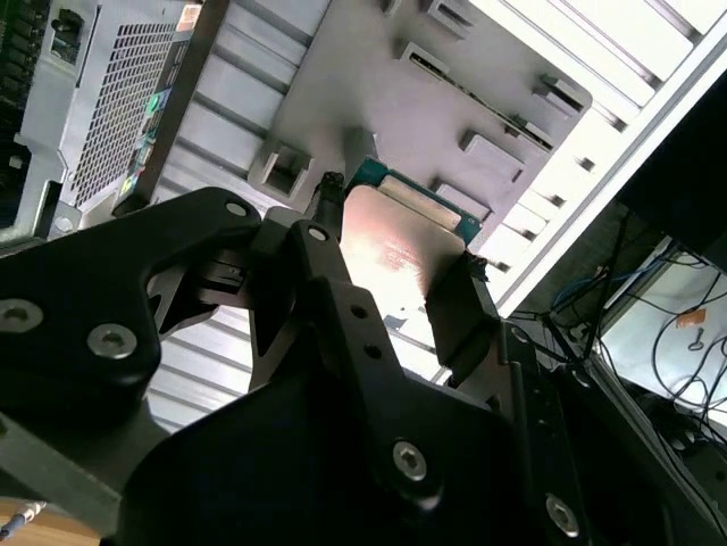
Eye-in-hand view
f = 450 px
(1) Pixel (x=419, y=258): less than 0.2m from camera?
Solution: Yes.
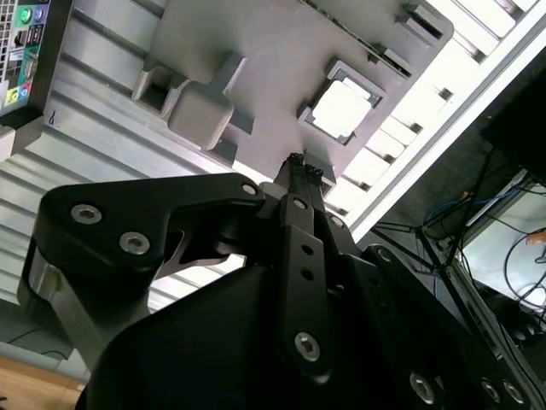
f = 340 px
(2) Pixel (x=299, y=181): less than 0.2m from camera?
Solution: Yes.
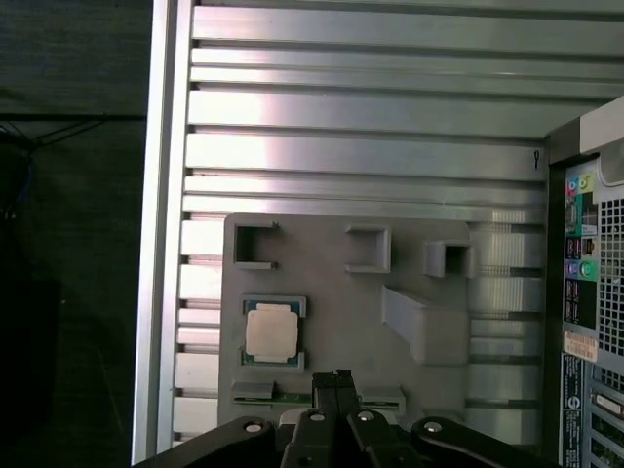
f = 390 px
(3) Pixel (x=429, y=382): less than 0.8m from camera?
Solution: Yes.
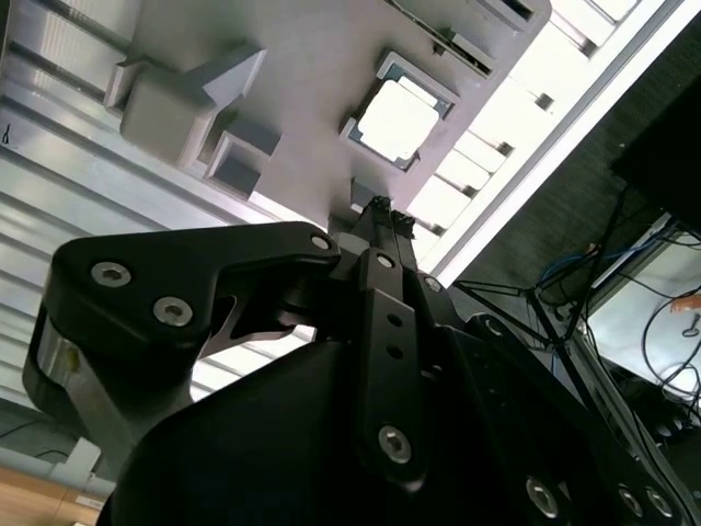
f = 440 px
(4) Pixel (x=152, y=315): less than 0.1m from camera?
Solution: Yes.
